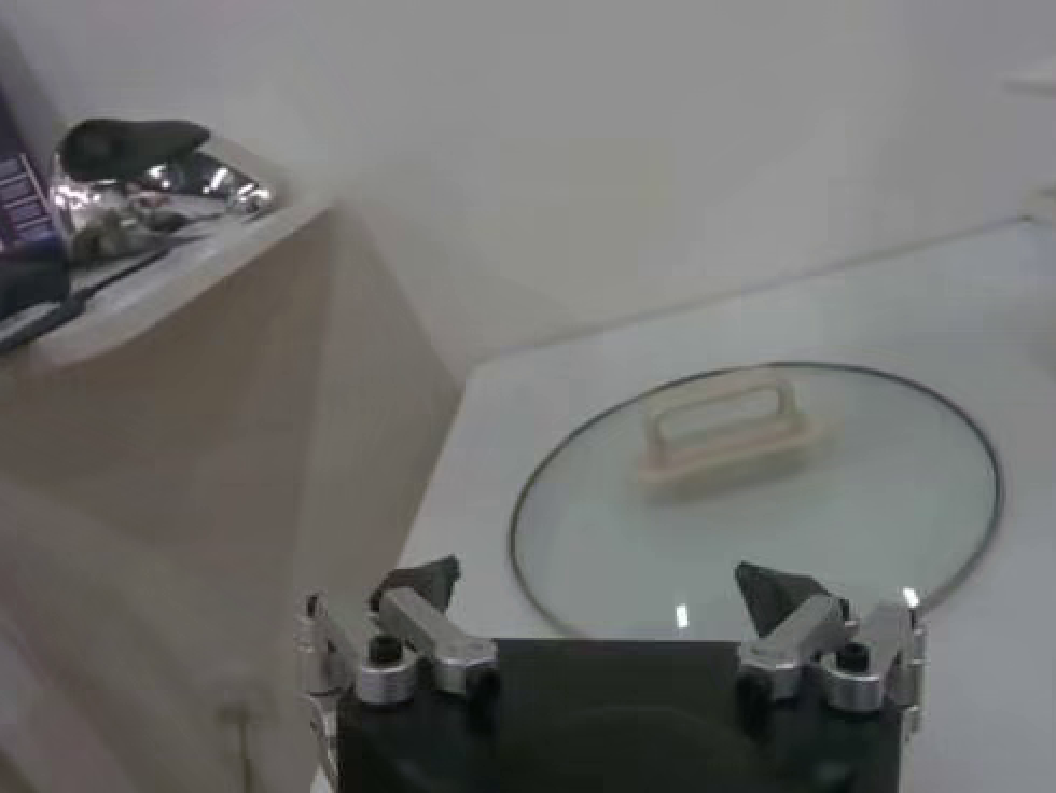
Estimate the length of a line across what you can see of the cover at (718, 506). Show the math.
Actual size ≈ 28.7 cm
Endpoints: (507, 547), (993, 453)
Size in pixels = √((993 - 507)² + (547 - 453)²) = 495 px
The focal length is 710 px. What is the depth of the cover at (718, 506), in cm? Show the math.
Depth = focal length · actual size / size in pixels = 710 · 28.7 / 495 = 41.2 cm
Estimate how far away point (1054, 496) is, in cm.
35.0
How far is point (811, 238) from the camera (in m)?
0.664
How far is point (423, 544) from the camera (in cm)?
48.3
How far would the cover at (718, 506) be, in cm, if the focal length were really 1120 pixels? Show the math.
Depth = focal length · actual size / size in pixels = 1120 · 28.7 / 495 = 64.9 cm
